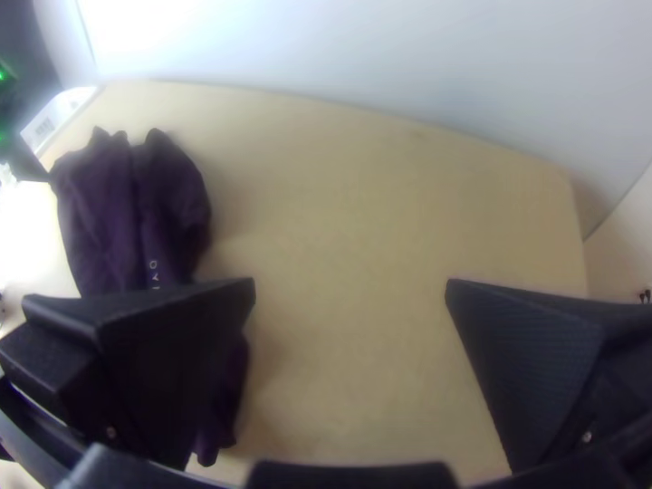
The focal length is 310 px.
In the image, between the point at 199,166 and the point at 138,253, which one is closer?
the point at 138,253

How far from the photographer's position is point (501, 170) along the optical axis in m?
0.45

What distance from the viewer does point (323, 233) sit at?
0.41 meters

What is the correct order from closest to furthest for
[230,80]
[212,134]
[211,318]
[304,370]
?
[211,318] → [304,370] → [212,134] → [230,80]

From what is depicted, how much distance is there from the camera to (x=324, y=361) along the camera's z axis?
32.2 cm

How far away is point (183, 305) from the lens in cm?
6.9

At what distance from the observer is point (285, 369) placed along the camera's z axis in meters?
0.32

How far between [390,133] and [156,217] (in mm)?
397

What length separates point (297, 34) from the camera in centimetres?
53.7

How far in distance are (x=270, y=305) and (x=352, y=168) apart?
0.24 metres

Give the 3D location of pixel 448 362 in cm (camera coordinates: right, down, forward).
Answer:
(13.3, 13.6, 31.2)

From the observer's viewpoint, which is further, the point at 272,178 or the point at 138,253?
the point at 272,178

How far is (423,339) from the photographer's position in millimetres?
329

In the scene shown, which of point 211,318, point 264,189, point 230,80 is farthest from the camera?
point 230,80

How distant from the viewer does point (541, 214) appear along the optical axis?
405 mm

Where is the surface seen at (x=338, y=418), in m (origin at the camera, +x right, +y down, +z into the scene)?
(0.009, 0.183, 0.289)

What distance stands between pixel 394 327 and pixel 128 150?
53.7 cm

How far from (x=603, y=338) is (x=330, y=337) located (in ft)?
1.03

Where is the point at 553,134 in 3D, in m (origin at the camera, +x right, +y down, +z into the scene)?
(0.491, -0.226, 0.508)

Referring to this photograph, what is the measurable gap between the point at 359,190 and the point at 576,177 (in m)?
0.58

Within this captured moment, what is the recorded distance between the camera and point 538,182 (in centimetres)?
43.8

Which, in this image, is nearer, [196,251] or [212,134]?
[196,251]

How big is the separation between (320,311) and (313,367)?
0.07 m
